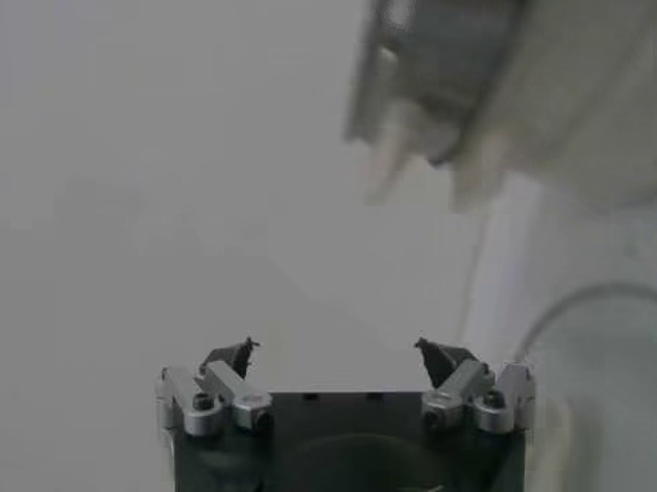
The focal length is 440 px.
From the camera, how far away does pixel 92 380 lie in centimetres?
55.8

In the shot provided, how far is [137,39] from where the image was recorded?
0.594m

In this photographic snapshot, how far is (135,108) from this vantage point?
588 mm

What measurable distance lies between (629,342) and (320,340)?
1.295 ft

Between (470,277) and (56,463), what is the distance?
1.963 ft

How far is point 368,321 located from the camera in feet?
2.045

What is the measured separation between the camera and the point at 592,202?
0.353 metres

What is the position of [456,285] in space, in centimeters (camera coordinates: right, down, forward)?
(18.4, 5.7, 63.8)

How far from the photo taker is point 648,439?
25.5 cm

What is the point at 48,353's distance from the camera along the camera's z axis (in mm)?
549

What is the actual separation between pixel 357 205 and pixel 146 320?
0.327 metres

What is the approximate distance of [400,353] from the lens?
2.051ft

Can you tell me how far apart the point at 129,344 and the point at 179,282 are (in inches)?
4.07

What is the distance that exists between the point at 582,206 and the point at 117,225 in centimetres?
53.2

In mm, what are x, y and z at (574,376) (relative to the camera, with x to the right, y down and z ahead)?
(184, 97, 333)

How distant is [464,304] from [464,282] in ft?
0.102

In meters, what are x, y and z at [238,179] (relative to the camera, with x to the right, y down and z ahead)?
(-0.124, -0.091, 0.603)

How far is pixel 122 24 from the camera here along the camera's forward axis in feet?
1.945
